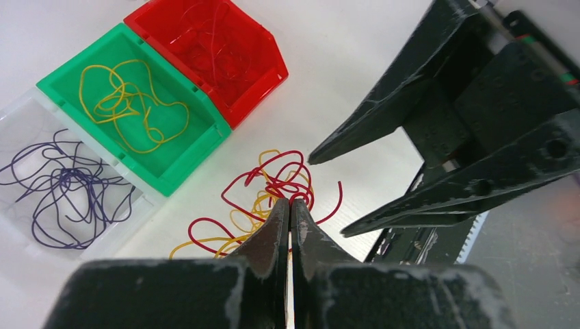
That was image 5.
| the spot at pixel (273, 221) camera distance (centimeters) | 10.9 |
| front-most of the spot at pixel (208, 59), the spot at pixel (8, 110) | spot at pixel (8, 110) |
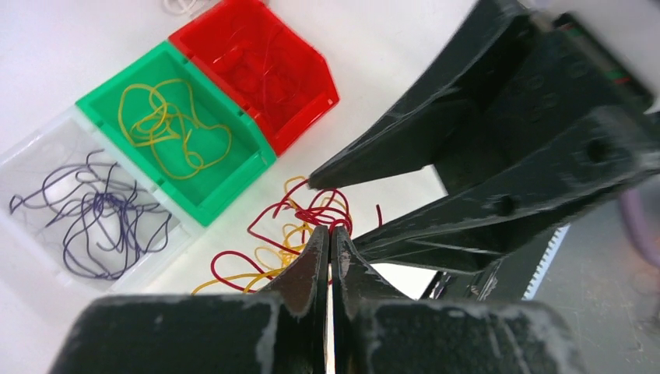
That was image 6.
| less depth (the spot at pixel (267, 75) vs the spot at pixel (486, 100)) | spot at pixel (486, 100) |
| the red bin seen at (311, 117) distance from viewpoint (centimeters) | 43.8 |
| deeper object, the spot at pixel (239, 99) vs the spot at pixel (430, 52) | spot at pixel (430, 52) |
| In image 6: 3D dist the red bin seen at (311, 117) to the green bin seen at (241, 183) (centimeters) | 12.4 |
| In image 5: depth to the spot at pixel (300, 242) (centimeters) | 8.9 |
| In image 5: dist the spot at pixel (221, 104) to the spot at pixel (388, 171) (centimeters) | 26.9 |
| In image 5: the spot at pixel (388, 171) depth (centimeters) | 46.3 |
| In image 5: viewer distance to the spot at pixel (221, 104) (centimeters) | 37.3 |
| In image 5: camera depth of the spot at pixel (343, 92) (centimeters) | 47.7 |
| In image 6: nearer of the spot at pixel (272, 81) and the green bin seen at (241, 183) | green bin seen at (241, 183) |
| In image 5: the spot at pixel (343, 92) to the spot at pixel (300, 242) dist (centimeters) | 42.0 |
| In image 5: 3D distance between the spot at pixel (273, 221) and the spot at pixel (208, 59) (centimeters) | 38.7 |
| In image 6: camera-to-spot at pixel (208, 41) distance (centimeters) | 42.6 |
